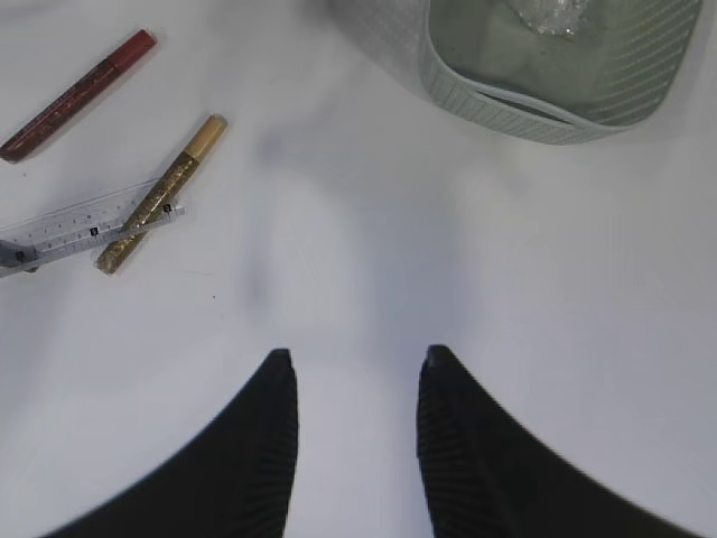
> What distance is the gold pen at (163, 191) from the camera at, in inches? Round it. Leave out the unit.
15
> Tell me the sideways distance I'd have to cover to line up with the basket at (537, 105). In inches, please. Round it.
right: 4
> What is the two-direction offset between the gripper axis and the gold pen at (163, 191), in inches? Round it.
left: 5, down: 2
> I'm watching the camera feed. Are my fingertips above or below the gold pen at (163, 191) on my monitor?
below
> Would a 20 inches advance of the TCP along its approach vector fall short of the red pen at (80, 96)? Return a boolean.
false
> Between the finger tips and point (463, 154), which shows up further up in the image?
point (463, 154)
